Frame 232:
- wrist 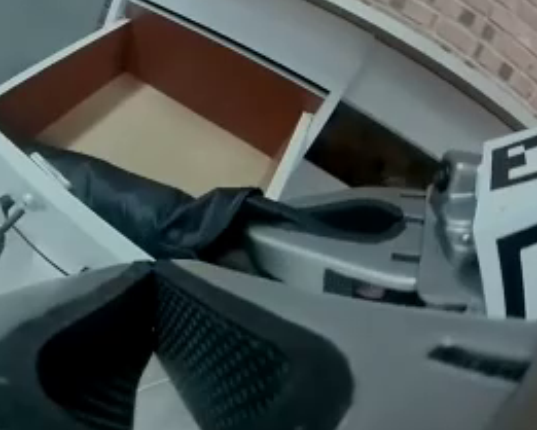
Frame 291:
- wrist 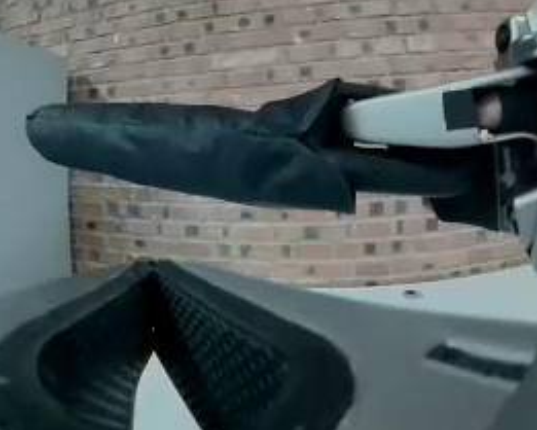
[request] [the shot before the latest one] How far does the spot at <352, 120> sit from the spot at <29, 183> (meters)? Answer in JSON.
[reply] {"estimate_m": 0.865}
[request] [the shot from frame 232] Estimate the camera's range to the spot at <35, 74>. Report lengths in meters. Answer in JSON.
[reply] {"estimate_m": 0.241}
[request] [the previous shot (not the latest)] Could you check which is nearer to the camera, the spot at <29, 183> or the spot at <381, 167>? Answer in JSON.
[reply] {"estimate": "spot at <29, 183>"}
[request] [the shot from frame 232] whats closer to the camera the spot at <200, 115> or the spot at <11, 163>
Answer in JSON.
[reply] {"estimate": "spot at <11, 163>"}
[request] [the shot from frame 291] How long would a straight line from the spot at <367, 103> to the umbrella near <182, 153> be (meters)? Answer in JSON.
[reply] {"estimate_m": 0.124}
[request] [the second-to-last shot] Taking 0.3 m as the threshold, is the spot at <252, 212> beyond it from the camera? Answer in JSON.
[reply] {"estimate": false}
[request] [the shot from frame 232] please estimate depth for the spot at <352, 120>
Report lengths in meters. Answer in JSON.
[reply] {"estimate_m": 0.890}
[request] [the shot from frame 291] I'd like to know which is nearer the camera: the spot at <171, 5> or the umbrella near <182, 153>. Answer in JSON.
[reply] {"estimate": "umbrella near <182, 153>"}
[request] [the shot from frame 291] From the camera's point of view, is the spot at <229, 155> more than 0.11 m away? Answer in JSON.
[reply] {"estimate": true}
